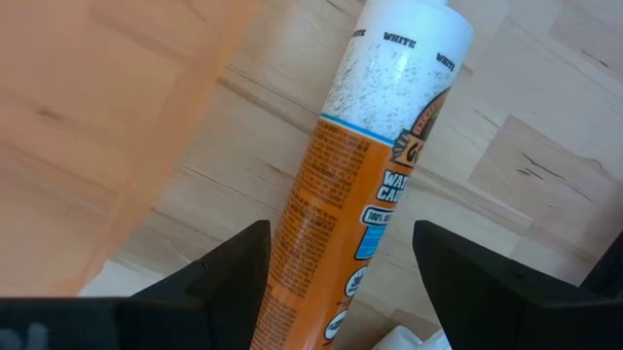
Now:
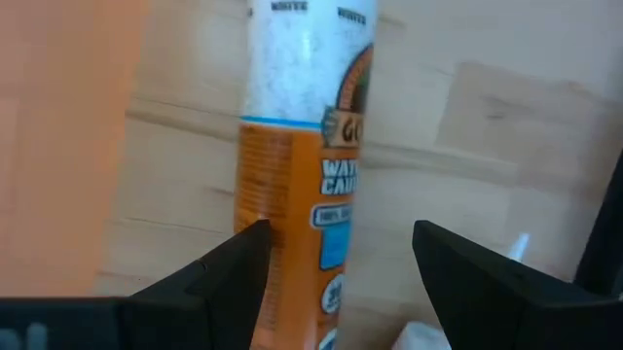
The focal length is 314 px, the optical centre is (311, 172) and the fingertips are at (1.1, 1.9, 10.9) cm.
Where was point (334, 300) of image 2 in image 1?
[354, 286]
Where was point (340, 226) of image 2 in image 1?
[379, 227]
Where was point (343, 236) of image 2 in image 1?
[378, 236]
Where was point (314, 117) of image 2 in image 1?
[391, 134]
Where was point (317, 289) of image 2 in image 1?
[346, 274]
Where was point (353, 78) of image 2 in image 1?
[430, 112]
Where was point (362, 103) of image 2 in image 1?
[427, 133]
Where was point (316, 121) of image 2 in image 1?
[392, 138]
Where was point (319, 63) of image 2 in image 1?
[409, 93]
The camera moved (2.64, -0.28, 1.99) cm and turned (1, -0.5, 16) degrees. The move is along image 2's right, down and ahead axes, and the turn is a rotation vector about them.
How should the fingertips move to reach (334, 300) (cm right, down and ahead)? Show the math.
Match in image 1: (354, 286)
Lens distortion: small
With the camera's turn undone = (354, 286) rotated by (-1, 0.5, -16) degrees = (388, 276)
Disparity in x = 388 − 334 = 54 px
Pixels from centre = 388 − 311 = 77 px
Depth = (focal length × move right − pixels from centre × move ahead) ÷ disparity = (314 × 2.64 − 77 × 1.99) ÷ 54 = (828.96 − 153.23) ÷ 54 = 675.73 ÷ 54 = 12.5 cm
Right of the camera = (x − centre x) × depth ÷ focal length = (334 − 311) × 12.5 ÷ 314 = 0.9 cm
Down from the camera = (y − centre y) × depth ÷ focal length = (300 − 172) × 12.5 ÷ 314 = 5.1 cm
From the fingertips = (right, down, depth) − fingertips = (0.9, 5.1, 12.5) − (1.1, 1.9, 10.9) = (-0.2, 3.2, 1.6) cm
If I closed now, would that point be between the fingertips? no
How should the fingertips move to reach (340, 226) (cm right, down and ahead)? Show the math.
Match in image 1: (379, 227)
Lens distortion: small
With the camera's turn undone = (379, 227) rotated by (-1, 0.5, -16) degrees = (395, 211)
Disparity in x = 395 − 340 = 55 px
Pixels from centre = 395 − 311 = 84 px
Depth = (focal length × move right − pixels from centre × move ahead) ÷ disparity = (314 × 2.64 − 84 × 1.99) ÷ 55 = (828.96 − 167.16) ÷ 55 = 661.8 ÷ 55 = 12.0 cm
Right of the camera = (x − centre x) × depth ÷ focal length = (340 − 311) × 12.0 ÷ 314 = 1.1 cm
Down from the camera = (y − centre y) × depth ÷ focal length = (226 − 172) × 12.0 ÷ 314 = 2.1 cm
From the fingertips = (right, down, depth) − fingertips = (1.1, 2.1, 12.0) − (1.1, 1.9, 10.9) = (0.0, 0.2, 1.1) cm
If I closed now, would that point be between the fingertips? maybe
